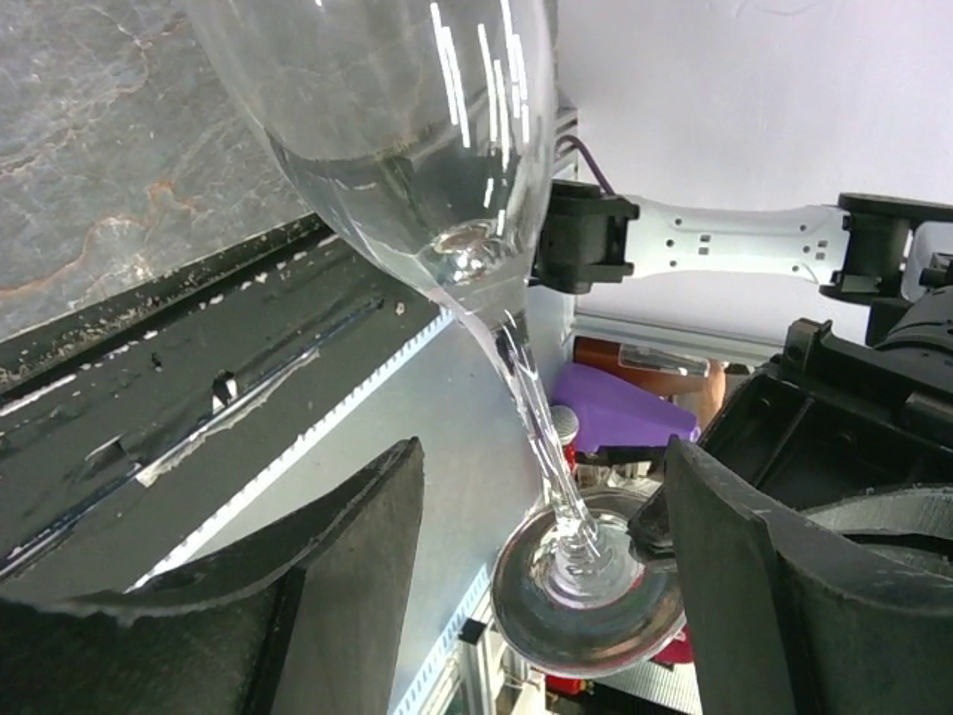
The approach depth from the fingertips to the stem @ x=538, y=410 is about 1.1 cm.
